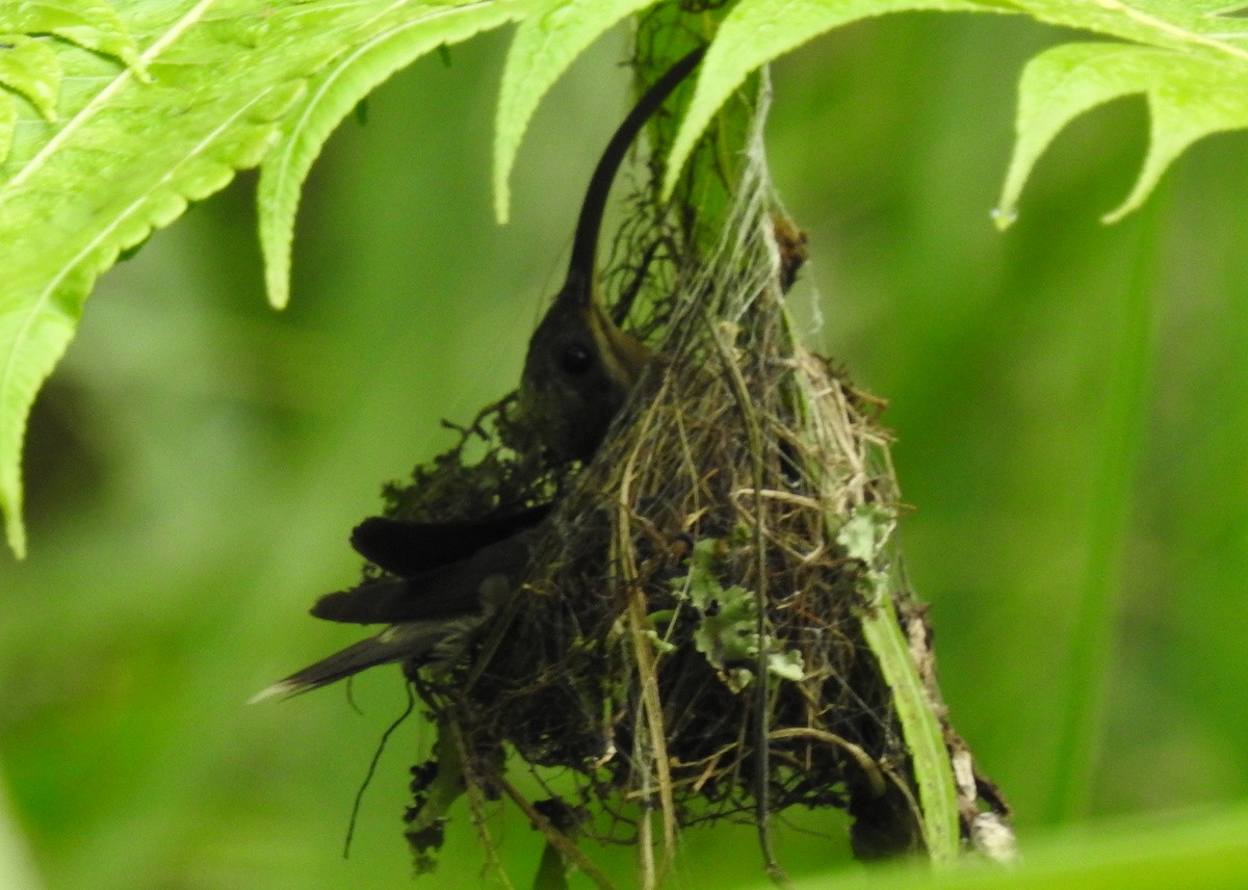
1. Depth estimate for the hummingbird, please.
23.6 centimeters
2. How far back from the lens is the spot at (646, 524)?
20.6 centimeters
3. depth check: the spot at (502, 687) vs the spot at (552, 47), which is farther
the spot at (502, 687)
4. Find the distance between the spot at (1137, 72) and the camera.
15.1 centimeters
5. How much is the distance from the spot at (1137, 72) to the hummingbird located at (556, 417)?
10.4 centimeters
